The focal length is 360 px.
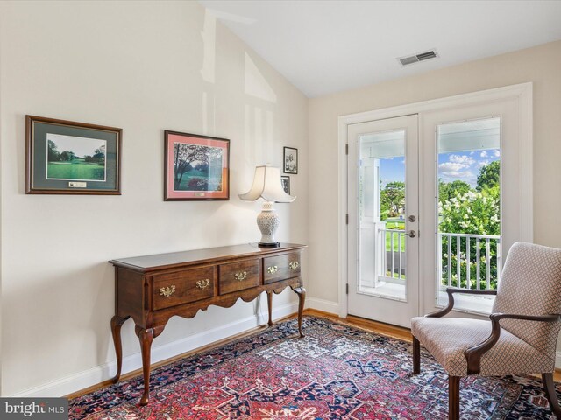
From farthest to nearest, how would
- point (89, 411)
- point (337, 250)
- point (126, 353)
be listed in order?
point (337, 250) → point (126, 353) → point (89, 411)

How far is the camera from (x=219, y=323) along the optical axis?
10.6ft

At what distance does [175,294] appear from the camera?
2.36 metres

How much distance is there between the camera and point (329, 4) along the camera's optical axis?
2.79 m

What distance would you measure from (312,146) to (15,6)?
286 centimetres

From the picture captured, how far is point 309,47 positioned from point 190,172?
160cm

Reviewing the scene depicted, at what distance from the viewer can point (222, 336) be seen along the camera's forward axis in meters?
3.24

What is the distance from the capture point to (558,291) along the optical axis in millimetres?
2053

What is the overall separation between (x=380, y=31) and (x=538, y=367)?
2600 millimetres

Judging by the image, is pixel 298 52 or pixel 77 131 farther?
pixel 298 52

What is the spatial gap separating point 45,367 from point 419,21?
3.53 metres

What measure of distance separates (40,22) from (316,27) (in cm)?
200

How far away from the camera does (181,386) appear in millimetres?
2414

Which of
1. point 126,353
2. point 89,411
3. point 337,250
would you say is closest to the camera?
point 89,411

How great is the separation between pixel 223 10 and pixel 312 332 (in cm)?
298

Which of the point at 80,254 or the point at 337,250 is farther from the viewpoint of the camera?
the point at 337,250

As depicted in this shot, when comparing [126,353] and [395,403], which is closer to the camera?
[395,403]

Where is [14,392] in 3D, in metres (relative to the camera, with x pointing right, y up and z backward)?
(-1.57, -1.08, -2.12)

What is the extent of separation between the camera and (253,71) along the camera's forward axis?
3531 mm

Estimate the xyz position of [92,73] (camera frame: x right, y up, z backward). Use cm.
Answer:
(-126, 92, -242)

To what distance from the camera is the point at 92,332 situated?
2451 millimetres

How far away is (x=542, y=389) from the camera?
2359 mm

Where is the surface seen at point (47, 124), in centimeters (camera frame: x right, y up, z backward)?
(-144, 53, -222)
